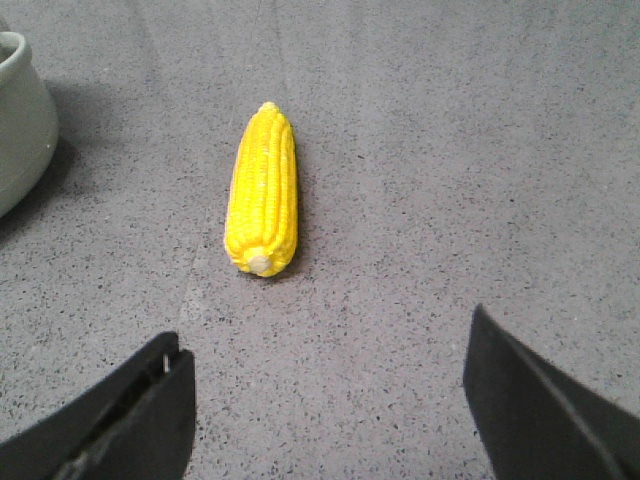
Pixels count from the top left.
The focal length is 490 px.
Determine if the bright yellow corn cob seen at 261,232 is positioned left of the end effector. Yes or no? Yes.
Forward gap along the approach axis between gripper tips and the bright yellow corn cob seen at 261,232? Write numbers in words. Nineteen centimetres.
